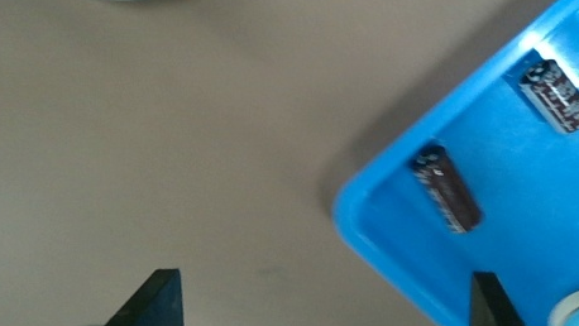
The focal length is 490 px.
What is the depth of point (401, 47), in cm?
34.3
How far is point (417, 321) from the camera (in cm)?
41.8
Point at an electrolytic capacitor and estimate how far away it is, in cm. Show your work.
Location: (432, 164)
Opposite edges: (433, 198), (463, 180)
Size in pixels = √((463 - 433)² + (198 - 180)²) = 35 px
Actual size ≈ 2.4 cm
Depth = focal length · actual size / size in pixels = 490 · 2.4 / 35 = 33.6 cm
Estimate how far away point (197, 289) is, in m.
0.402
